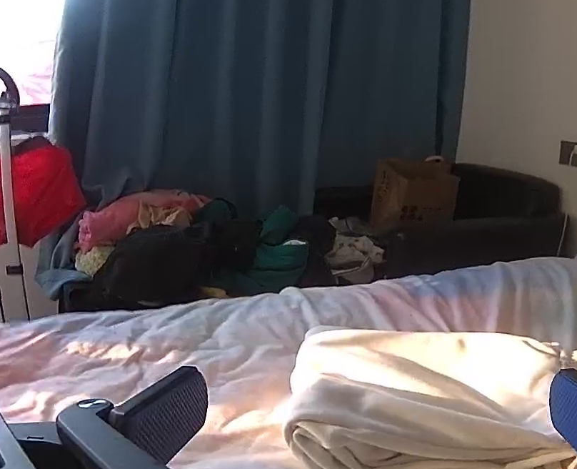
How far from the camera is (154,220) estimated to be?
154.5 cm

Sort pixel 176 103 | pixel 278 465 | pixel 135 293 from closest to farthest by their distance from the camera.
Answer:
1. pixel 278 465
2. pixel 135 293
3. pixel 176 103

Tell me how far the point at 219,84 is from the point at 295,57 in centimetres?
28.7

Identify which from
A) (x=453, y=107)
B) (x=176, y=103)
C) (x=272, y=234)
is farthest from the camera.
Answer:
(x=453, y=107)

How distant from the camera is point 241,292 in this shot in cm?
136.9

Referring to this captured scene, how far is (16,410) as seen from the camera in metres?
0.563

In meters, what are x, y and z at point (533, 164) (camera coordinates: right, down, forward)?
(0.865, -0.257, 1.749)

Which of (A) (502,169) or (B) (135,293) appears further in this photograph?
(A) (502,169)

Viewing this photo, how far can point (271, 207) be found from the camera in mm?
1898

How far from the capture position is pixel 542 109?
1.689 meters

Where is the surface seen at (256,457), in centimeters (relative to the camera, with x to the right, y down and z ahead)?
(-3.9, 23.0, 52.1)

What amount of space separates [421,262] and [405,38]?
39.74 inches

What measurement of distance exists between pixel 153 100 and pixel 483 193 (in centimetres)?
119.5

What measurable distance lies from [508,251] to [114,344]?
1153 mm

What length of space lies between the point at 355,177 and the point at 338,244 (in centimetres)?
44.8

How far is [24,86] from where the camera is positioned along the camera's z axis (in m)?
1.674

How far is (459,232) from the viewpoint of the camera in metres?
1.405

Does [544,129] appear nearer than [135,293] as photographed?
No

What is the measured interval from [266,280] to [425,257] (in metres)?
0.425

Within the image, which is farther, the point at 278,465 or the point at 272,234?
the point at 272,234

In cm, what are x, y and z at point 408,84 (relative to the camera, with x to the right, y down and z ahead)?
(45.8, -58.9, 199.1)

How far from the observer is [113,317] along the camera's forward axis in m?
0.809

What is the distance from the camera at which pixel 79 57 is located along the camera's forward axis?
61.49 inches
